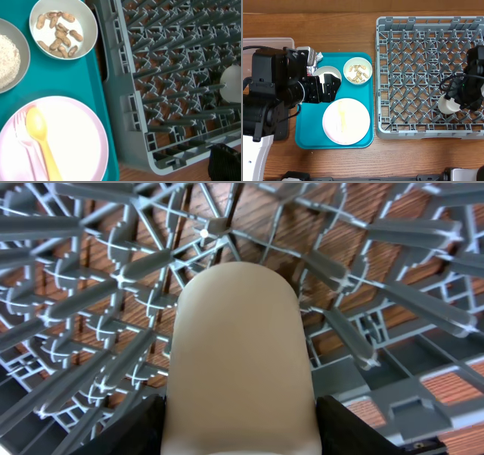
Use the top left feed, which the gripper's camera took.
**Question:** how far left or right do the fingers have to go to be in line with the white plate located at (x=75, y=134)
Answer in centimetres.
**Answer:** left 4.9 centimetres

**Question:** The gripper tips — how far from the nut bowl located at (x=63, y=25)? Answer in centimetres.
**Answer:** 35.7 centimetres

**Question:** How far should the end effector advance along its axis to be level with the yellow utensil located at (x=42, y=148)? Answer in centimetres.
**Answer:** 20.3 centimetres

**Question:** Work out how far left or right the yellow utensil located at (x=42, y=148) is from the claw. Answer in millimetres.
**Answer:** left 100 millimetres

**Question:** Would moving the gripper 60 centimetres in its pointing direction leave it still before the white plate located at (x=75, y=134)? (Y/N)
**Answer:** N

